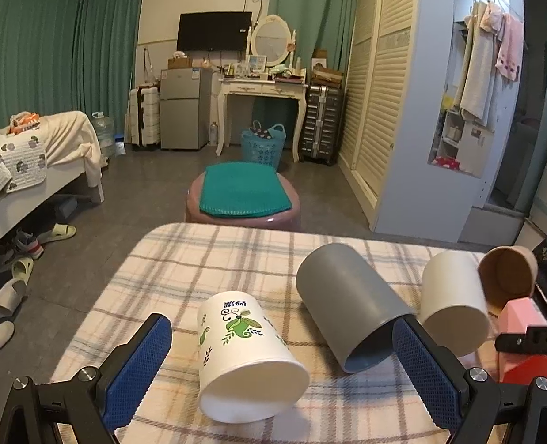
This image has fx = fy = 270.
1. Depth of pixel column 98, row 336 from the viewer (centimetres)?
19.8 centimetres
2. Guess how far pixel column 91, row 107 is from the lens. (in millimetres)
2646 millimetres
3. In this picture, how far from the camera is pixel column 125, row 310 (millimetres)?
230 millimetres
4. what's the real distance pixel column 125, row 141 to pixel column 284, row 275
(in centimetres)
308.9 centimetres
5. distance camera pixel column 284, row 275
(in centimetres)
30.1 centimetres
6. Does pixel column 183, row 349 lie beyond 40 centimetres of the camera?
No
